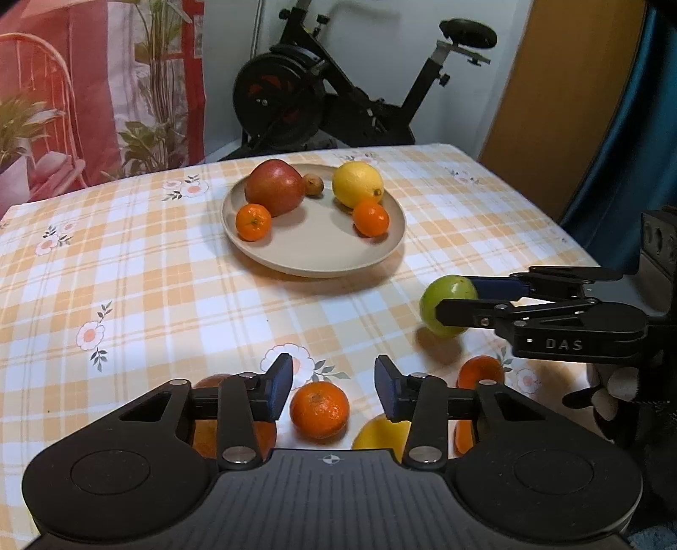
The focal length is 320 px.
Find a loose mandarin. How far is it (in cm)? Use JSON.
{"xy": [319, 408], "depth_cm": 18.4}
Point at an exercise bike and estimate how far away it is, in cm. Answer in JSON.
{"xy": [321, 97], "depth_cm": 114.1}
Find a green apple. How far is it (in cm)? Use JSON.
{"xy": [444, 296], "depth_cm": 22.1}
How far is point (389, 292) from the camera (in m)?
0.296
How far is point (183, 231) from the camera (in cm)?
31.5
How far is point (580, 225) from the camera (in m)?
0.732
